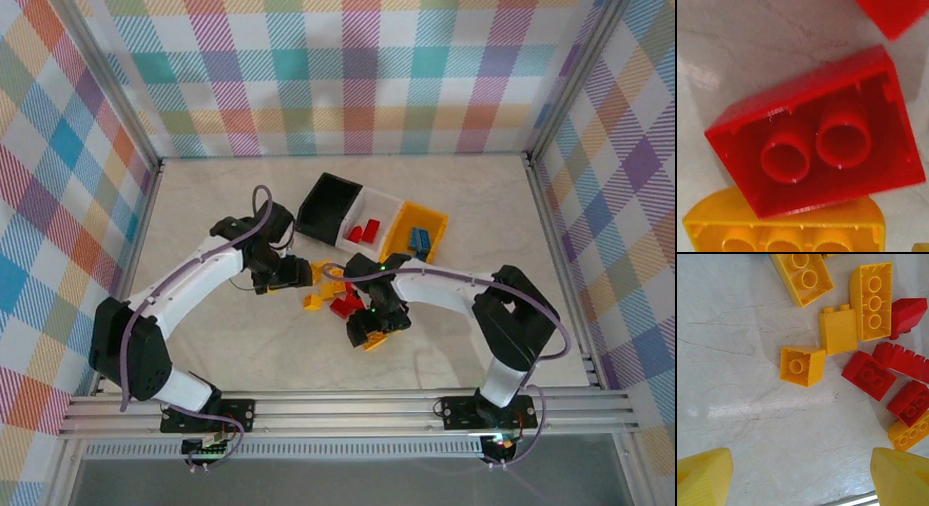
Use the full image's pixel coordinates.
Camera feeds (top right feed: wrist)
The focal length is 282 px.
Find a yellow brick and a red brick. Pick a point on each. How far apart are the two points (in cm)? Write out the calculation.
Yellow brick: pixel (790, 249), depth ≈ 9.5 cm
Red brick: pixel (819, 134), depth ≈ 6.9 cm
Difference across the image ≈ 3.8 cm
Depth difference = 9.5 - 6.9 = 2.6 cm
Total distance = √(difference across the image² + depth difference²) = √(3.8² + 2.6²) = 4.6 cm
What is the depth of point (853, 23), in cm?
7.3
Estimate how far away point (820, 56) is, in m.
0.079
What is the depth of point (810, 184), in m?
0.078
